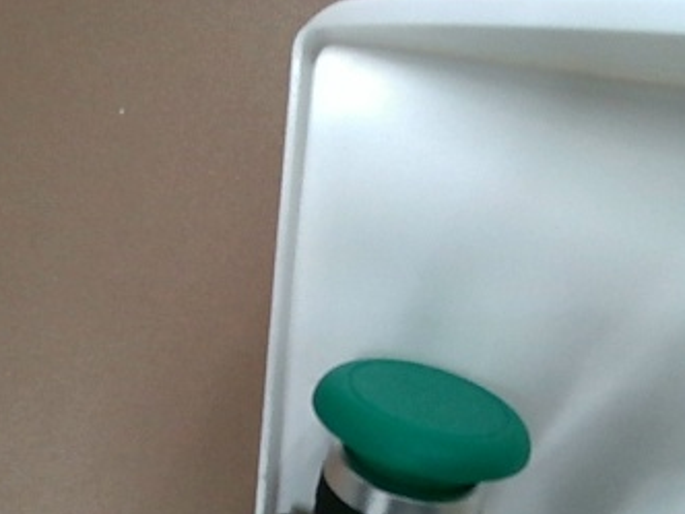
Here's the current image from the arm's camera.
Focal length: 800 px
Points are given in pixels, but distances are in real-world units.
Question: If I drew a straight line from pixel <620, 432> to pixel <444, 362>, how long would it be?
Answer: Approximately 3.8 centimeters.

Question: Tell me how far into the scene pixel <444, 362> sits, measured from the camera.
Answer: It's 15.7 centimeters away.

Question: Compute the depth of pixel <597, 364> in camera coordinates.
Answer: Around 15.1 centimeters.

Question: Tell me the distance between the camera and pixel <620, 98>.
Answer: About 13.8 centimeters from the camera.

